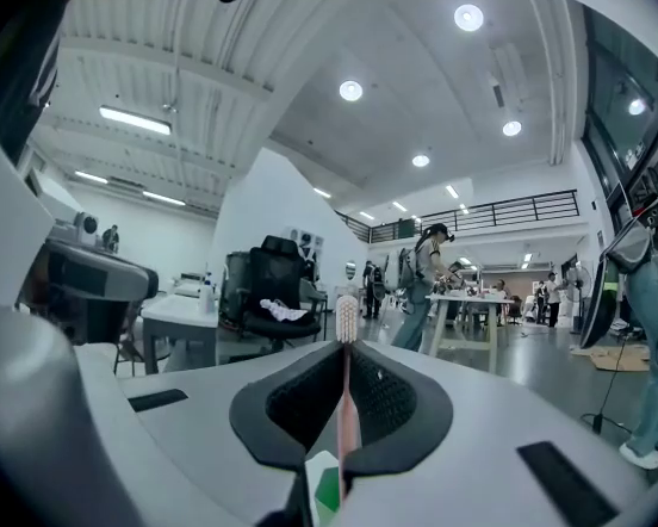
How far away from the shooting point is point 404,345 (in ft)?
4.957

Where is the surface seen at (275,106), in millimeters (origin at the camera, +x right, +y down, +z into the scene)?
(-548, -1501, 1369)

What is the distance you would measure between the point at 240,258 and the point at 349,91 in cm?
405.7

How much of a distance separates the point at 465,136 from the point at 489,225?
9.814ft

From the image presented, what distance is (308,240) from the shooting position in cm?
410.2

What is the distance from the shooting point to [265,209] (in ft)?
10.795

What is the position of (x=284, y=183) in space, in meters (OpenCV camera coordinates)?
(-0.992, -1.734, 3.659)

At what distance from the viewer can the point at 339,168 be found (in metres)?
7.028

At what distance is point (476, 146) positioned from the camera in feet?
13.532

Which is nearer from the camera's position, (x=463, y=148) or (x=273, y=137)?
(x=463, y=148)

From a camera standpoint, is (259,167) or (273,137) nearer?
(259,167)

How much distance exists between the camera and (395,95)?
11.240 ft

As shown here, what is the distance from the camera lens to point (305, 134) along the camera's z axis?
209.24 inches

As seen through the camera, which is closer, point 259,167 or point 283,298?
point 283,298

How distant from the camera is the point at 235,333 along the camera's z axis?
80.82 inches

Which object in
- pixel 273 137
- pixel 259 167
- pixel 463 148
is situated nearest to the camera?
pixel 259 167

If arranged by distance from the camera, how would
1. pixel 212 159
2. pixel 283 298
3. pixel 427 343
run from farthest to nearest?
pixel 212 159
pixel 427 343
pixel 283 298

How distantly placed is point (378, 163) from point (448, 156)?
8.757 ft

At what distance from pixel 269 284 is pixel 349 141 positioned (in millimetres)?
5997

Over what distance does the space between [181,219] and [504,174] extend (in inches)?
383.18

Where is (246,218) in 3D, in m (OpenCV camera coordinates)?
(-1.457, -0.766, 2.971)

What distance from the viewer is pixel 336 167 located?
6.972m

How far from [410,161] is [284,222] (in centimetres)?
534.4
